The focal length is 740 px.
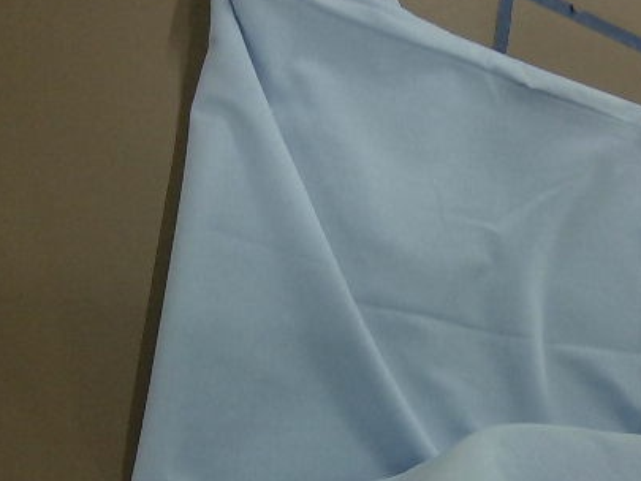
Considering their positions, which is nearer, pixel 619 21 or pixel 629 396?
pixel 629 396

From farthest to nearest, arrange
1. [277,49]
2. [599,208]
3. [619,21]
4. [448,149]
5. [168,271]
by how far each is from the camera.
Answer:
[619,21]
[599,208]
[448,149]
[277,49]
[168,271]

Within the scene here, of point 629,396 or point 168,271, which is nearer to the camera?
point 168,271

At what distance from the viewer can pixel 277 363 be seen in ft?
1.148

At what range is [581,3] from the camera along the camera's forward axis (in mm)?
460

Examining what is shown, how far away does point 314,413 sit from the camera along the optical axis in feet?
1.156

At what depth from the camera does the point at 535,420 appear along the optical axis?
0.399m

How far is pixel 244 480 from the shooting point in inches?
13.25

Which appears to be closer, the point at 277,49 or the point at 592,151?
the point at 277,49

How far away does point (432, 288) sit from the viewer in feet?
1.272

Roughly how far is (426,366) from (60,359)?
177 millimetres

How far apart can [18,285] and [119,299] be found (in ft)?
0.134

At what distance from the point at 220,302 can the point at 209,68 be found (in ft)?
0.369

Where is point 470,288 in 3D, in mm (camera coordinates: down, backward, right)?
(26, -397, 82)

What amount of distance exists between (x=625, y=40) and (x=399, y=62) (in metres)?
0.172

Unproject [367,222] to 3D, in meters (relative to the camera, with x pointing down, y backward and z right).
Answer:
(-0.009, -0.380, 0.025)

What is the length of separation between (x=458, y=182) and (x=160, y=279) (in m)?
0.169

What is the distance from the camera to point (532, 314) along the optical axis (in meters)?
0.409

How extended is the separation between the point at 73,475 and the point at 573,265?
0.289m

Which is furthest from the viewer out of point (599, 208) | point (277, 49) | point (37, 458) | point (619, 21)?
point (619, 21)

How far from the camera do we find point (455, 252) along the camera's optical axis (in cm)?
39.7

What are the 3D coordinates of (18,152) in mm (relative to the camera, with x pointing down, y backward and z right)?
(-37, -324, -128)

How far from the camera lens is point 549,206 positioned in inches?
16.71
